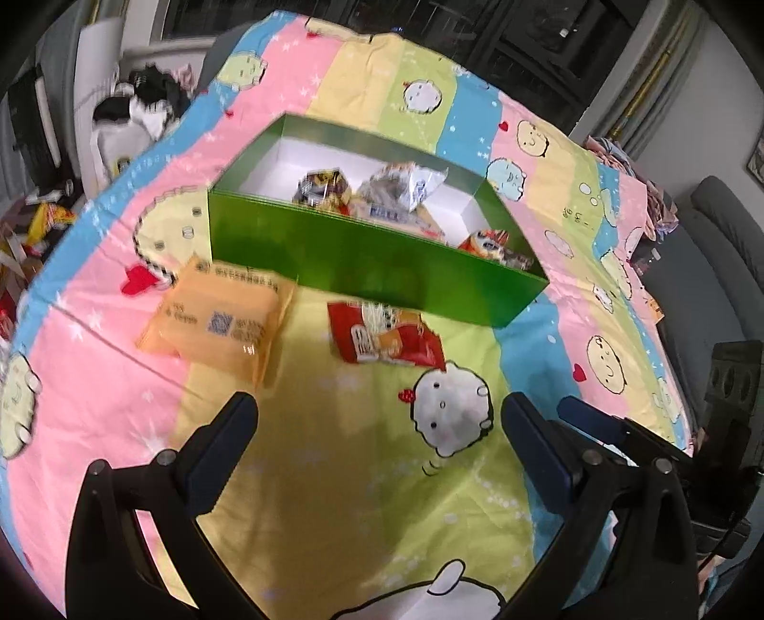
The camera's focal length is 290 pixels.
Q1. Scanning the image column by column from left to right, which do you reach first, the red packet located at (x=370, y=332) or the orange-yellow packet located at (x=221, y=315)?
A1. the orange-yellow packet

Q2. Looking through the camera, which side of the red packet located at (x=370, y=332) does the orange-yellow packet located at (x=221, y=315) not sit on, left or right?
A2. right

